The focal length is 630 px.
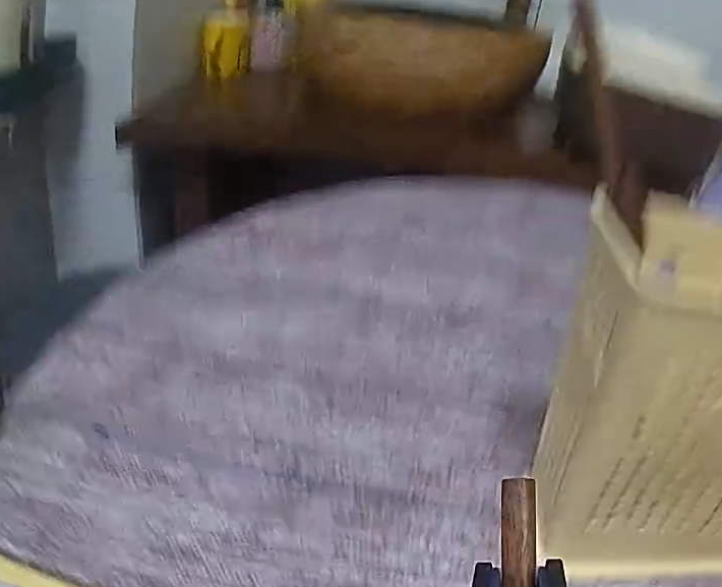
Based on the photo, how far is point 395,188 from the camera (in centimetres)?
61.2

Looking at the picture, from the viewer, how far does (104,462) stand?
297 mm

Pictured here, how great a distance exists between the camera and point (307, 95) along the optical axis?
36.72 inches

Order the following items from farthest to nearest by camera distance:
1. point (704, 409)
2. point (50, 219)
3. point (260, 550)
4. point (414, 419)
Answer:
point (50, 219) > point (414, 419) > point (260, 550) > point (704, 409)

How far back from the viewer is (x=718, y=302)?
0.545 ft

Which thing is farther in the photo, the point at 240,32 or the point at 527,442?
the point at 240,32

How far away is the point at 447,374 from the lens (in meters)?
0.370

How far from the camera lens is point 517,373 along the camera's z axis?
0.374m

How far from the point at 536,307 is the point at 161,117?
0.627 m

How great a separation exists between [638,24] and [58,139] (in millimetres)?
1047

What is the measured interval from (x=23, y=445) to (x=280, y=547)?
0.162 metres

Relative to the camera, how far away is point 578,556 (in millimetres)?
246

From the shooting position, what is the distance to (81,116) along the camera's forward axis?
34.25 inches

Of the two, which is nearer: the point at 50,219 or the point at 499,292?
the point at 499,292

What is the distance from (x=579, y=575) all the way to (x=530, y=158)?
1.994 ft

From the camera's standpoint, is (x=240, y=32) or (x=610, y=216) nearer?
(x=610, y=216)

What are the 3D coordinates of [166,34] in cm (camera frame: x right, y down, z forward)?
(-32.7, -41.7, 90.6)

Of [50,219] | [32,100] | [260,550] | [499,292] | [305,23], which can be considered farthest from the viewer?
[50,219]

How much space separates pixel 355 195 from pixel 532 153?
0.992 ft

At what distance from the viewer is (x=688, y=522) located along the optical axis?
22.8 cm

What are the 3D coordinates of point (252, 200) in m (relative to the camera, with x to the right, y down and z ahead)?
(-0.181, -0.154, 1.011)

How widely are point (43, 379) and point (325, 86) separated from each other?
2.048 feet

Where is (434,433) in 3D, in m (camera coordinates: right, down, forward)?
(0.039, 0.075, 0.327)
